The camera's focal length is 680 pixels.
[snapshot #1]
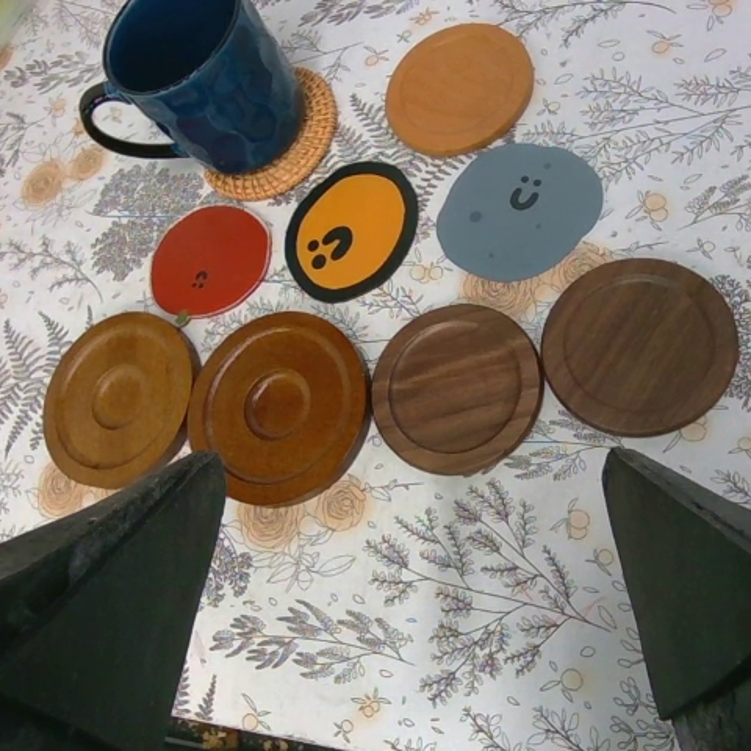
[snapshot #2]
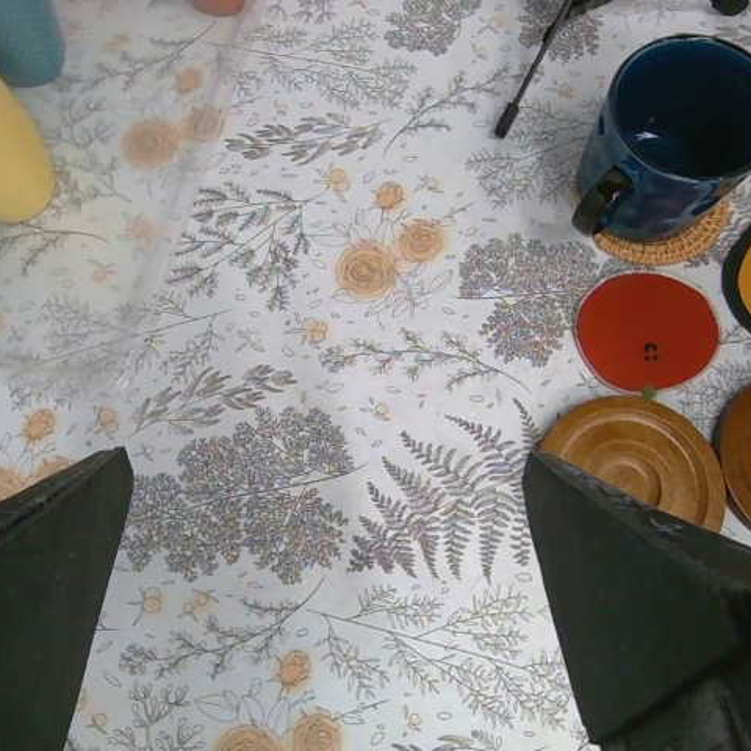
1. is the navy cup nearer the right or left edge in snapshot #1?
left
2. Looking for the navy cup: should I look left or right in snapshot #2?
right
